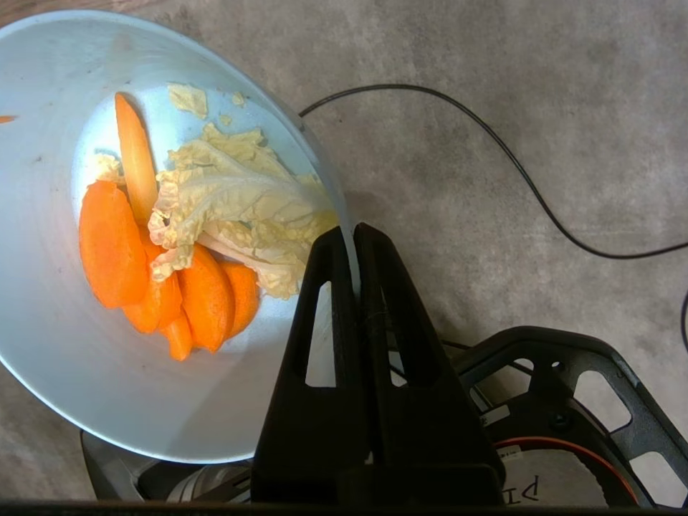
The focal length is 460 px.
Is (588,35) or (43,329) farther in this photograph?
(588,35)

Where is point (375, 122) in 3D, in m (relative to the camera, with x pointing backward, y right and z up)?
(-0.675, 0.044, 0.196)

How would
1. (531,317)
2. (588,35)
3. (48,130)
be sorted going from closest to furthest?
(48,130)
(588,35)
(531,317)

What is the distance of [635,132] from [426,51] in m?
0.329

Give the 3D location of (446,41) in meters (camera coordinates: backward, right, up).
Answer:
(-0.638, 0.139, 0.295)

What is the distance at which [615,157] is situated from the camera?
0.705 m

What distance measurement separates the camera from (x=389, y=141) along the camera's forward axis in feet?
2.248

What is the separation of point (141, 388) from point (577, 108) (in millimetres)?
711

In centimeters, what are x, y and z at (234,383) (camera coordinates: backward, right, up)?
(-15.8, -3.8, -4.4)

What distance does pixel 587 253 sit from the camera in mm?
762

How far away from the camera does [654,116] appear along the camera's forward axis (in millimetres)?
685

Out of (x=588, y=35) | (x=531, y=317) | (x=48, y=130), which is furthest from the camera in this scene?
(x=531, y=317)

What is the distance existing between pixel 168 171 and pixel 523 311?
0.762 m

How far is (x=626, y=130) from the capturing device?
2.266 ft

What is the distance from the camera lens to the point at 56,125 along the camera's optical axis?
128 millimetres

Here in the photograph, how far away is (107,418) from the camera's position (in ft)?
0.448

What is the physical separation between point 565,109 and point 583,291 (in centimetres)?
30.1

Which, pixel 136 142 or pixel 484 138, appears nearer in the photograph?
pixel 136 142

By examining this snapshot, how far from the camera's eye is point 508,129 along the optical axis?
0.685 meters

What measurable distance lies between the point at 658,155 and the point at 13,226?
0.815 metres

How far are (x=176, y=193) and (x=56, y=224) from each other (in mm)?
46

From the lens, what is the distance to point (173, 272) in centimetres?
14.0

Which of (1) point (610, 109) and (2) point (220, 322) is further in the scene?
(1) point (610, 109)
